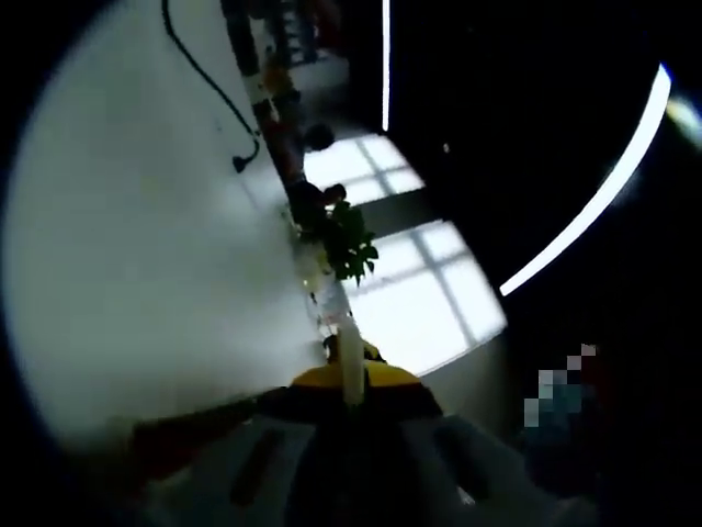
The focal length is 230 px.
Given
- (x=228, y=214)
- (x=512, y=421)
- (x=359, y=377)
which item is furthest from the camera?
(x=512, y=421)

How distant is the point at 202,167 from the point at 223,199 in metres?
0.066

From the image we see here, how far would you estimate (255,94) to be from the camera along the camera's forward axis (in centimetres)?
181.3

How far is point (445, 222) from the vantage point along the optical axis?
2981 millimetres

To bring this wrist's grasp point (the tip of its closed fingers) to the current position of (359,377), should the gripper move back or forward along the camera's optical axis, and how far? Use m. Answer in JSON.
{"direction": "back", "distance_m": 0.041}

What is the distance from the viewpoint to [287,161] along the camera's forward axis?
1420mm

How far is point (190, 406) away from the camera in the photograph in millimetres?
96

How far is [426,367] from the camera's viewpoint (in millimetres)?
2202

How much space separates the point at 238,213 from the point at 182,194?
0.580ft

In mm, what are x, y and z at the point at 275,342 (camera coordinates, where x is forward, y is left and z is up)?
(334, 130, -129)

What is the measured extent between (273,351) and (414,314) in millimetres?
2326

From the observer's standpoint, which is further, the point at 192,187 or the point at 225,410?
the point at 192,187

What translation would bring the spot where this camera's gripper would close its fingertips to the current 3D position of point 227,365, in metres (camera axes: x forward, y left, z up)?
(0.045, 0.116, -0.044)

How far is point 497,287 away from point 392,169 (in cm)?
234.4

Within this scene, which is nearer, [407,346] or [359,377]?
[359,377]

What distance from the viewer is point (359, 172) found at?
11.040ft

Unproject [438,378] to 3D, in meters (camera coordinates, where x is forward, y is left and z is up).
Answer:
(2.149, -0.872, -1.267)

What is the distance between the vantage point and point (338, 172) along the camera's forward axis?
3358 mm

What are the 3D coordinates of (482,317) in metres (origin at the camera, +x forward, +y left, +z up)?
(2.435, -1.508, -0.687)

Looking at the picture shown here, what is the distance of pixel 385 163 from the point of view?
3.481 metres

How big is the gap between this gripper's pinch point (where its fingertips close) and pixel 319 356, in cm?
61.6

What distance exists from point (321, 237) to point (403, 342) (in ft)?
5.850

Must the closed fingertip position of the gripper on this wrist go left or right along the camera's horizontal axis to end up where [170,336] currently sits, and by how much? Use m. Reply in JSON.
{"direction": "left", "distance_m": 0.122}

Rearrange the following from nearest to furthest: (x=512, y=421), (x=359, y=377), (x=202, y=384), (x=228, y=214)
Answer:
(x=359, y=377), (x=202, y=384), (x=228, y=214), (x=512, y=421)

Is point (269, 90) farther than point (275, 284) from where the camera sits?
Yes

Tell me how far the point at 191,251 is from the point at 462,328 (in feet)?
8.914

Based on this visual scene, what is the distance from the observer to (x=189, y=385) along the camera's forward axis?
106 millimetres
